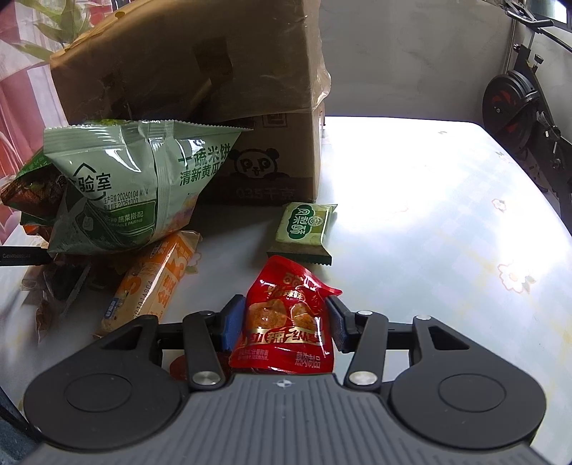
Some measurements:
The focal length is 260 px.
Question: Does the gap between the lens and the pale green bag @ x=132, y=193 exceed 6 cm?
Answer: yes

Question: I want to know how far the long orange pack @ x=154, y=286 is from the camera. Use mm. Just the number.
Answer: 180

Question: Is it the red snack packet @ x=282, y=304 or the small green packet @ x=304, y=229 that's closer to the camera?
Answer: red snack packet

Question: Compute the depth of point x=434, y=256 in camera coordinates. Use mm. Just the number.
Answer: 199

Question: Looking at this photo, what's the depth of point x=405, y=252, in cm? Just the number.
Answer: 21

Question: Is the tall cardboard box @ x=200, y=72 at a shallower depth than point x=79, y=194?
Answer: no

